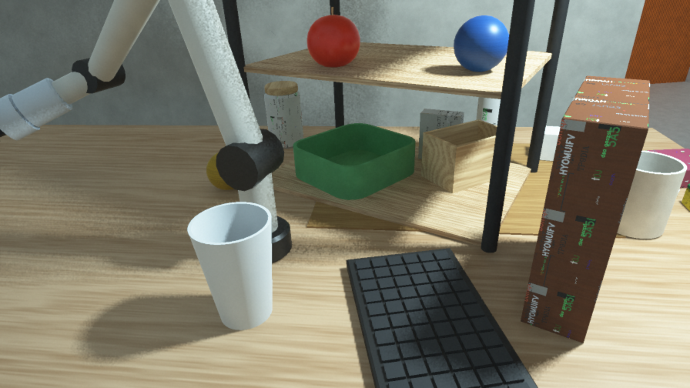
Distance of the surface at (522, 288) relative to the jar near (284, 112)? Around 55.0 cm.
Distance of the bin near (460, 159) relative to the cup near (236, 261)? Around 38.8 cm.
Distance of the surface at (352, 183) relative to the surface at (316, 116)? Around 60.1 cm.
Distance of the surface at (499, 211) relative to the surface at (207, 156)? Around 58.6 cm.
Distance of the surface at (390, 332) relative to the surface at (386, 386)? Around 5.7 cm.
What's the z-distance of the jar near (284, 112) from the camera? Around 84.1 cm.
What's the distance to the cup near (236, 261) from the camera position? Around 38.7 cm.
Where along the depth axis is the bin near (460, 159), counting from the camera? Around 64.1 cm.
